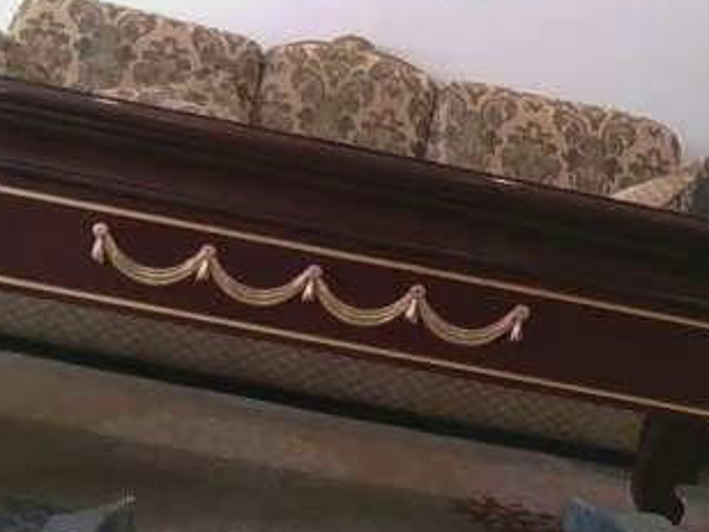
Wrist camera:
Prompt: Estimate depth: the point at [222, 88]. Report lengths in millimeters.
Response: 2600 mm

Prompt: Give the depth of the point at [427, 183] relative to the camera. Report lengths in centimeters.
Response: 89.8 cm

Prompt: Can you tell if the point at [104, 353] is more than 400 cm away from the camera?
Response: No

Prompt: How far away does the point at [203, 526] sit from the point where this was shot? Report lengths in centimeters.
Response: 119.0 cm

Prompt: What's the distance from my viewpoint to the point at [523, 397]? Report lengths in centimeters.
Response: 208.6 cm

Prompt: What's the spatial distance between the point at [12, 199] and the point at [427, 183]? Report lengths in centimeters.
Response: 41.5 cm

